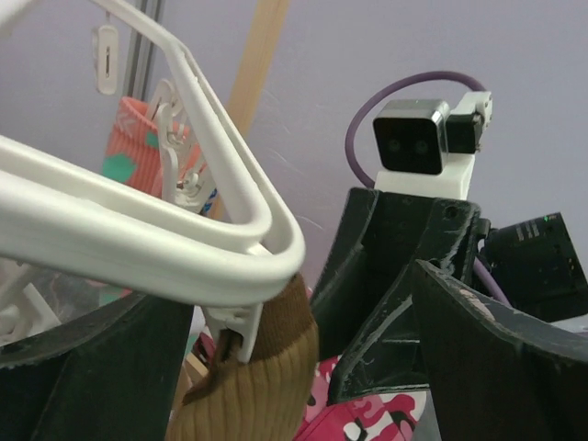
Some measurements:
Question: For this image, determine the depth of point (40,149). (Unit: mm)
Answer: Depth: 574 millimeters.

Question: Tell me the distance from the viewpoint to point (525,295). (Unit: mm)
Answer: Depth: 255 millimeters.

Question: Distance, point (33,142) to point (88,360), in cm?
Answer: Close to 59.2 centimeters.

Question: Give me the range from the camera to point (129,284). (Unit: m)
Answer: 0.086 meters, roughly.

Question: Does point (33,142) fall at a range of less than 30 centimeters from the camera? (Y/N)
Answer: N

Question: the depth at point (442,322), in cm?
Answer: The depth is 11.3 centimeters.

